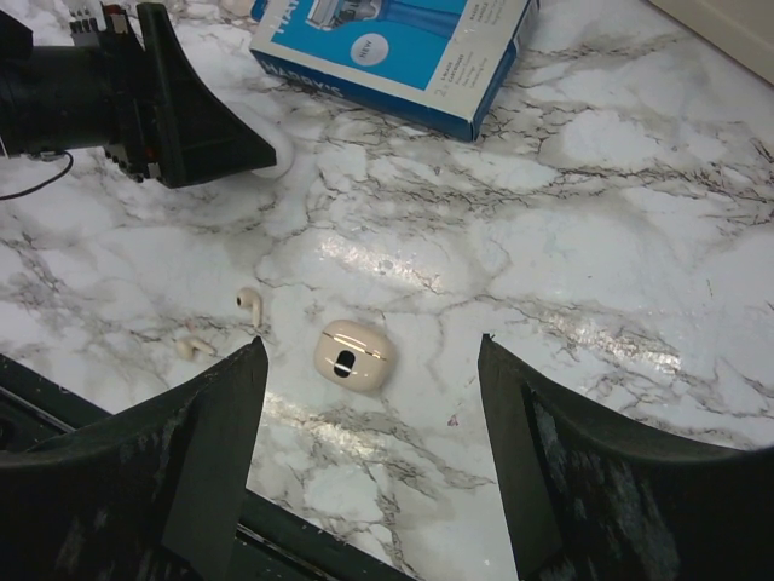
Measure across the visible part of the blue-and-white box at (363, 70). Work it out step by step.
Real size: about 19.1 cm
Edge pixels: (266, 70), (508, 70)
Apparent size = 508 - 266 = 242 px
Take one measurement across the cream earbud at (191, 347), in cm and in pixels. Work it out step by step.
Real size: about 2.7 cm
Edge pixels: (176, 351), (208, 343)
Apparent size = sqrt((208 - 176)^2 + (351 - 343)^2) = 33 px
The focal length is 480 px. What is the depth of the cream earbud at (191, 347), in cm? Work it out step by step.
Distance = focal length * real size / apparent size = 480 * 2.7 / 33 = 39.3 cm
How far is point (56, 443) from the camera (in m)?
0.08
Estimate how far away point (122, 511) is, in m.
0.07
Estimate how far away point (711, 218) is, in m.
0.32
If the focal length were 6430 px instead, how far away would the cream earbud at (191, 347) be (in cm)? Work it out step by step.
Distance = focal length * real size / apparent size = 6430 * 2.7 / 33 = 526.1 cm
